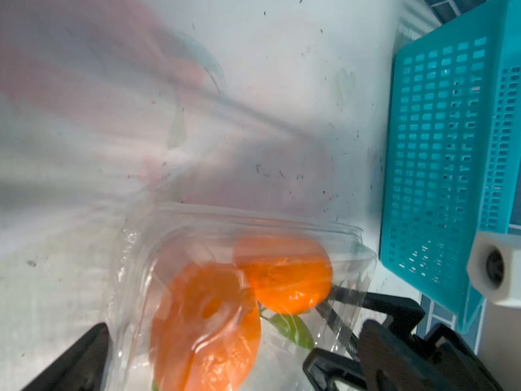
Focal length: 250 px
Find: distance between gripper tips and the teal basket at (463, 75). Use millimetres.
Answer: I'd put it at 329 mm.
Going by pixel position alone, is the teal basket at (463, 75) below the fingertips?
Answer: No.
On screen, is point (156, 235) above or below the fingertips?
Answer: Point (156, 235) appears above the fingertips in the image.
